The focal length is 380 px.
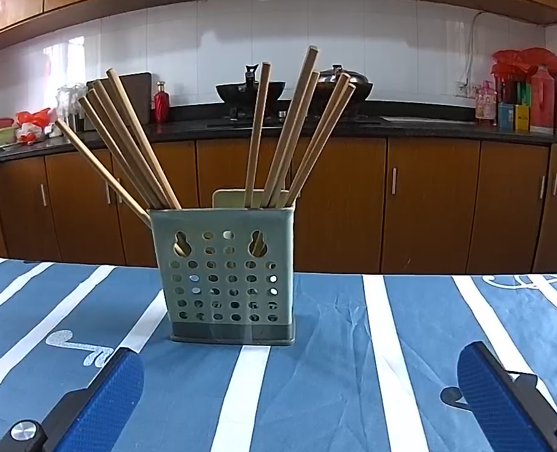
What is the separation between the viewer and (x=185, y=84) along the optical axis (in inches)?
76.65

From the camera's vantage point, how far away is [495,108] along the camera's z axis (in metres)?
1.761

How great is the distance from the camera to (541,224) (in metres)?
1.491

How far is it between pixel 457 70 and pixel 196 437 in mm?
2166

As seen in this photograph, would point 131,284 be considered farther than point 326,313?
Yes

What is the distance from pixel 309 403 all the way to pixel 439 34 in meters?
2.109

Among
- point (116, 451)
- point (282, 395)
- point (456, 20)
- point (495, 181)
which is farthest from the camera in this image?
point (456, 20)

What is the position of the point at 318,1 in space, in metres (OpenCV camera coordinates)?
(0.196, -1.210, 1.777)

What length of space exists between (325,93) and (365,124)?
0.837ft

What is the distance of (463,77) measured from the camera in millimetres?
1841

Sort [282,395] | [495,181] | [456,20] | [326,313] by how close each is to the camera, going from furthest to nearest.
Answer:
[456,20] → [495,181] → [326,313] → [282,395]

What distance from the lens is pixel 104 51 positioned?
1902 mm

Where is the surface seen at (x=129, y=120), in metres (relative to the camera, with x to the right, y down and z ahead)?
(-0.122, -0.087, 0.286)

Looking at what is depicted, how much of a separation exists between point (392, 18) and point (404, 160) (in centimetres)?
93.3

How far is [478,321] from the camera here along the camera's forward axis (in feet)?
1.282

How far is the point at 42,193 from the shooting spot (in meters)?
1.567

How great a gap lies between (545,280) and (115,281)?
25.35 inches

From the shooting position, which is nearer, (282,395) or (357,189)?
(282,395)

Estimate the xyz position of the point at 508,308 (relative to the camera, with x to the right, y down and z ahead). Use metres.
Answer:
(0.292, 0.103, 0.412)

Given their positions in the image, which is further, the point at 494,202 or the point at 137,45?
the point at 137,45

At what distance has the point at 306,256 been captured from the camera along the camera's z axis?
1.609 meters

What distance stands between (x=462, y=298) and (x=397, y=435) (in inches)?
10.15

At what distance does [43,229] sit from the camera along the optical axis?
1624mm
